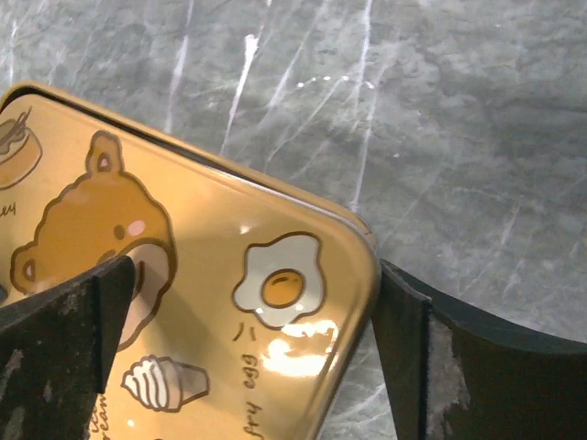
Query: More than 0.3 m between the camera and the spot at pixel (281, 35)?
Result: No
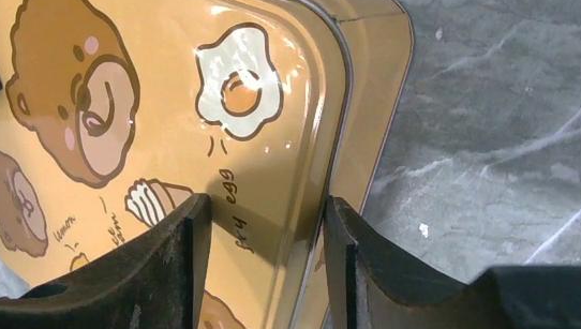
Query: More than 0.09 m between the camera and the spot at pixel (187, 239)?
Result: Yes
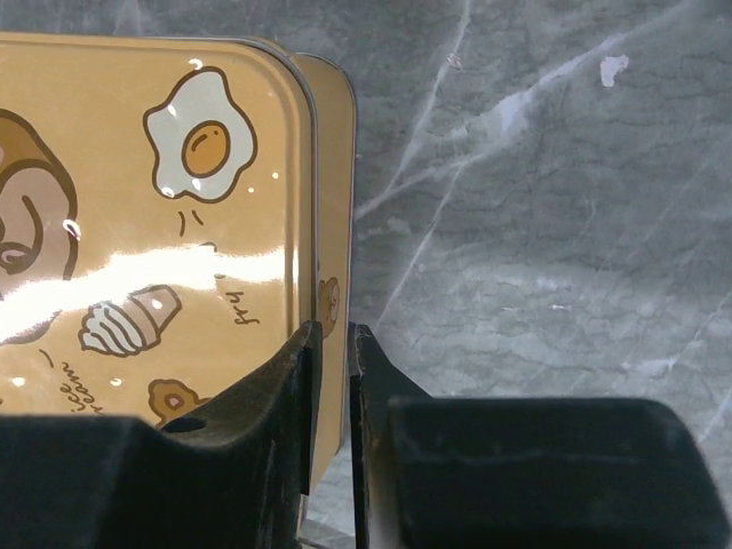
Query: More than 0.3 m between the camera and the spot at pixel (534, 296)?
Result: No
